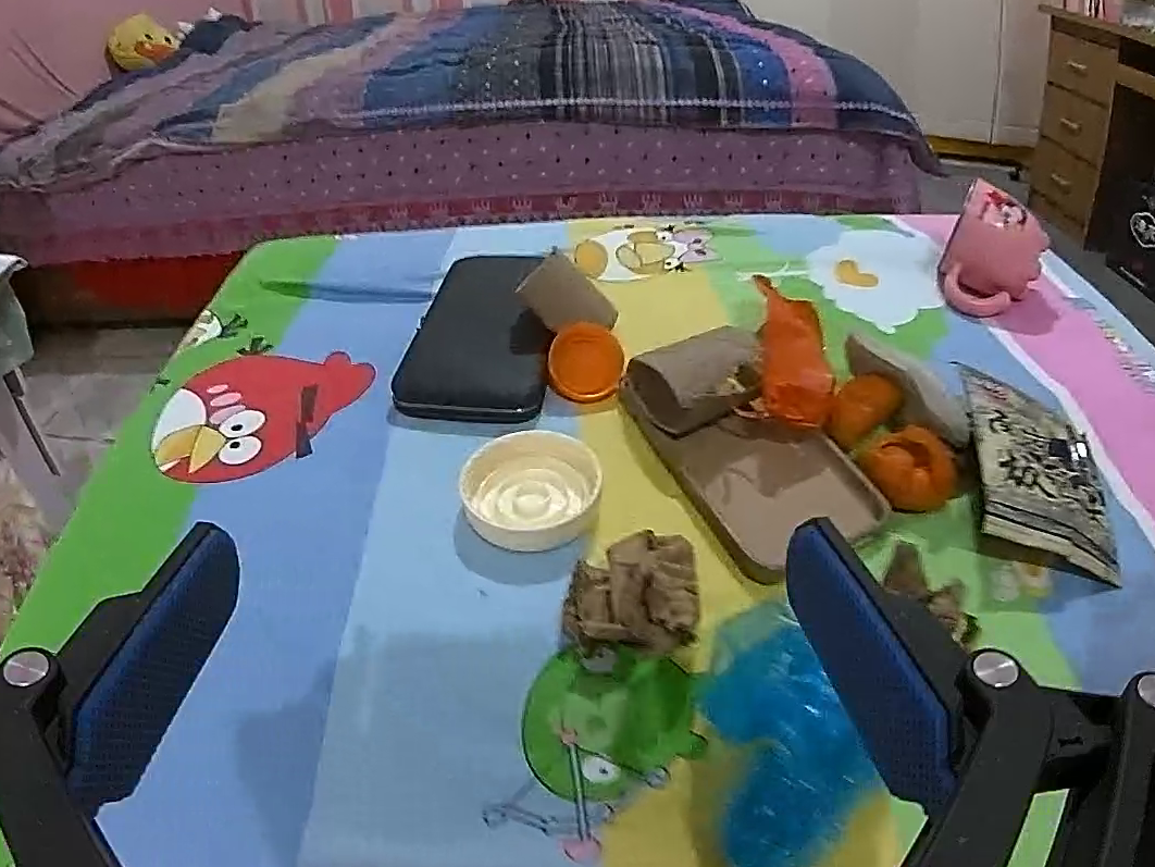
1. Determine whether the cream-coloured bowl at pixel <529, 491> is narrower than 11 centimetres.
Yep.
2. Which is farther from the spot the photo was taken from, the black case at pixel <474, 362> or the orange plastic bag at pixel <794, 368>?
The black case.
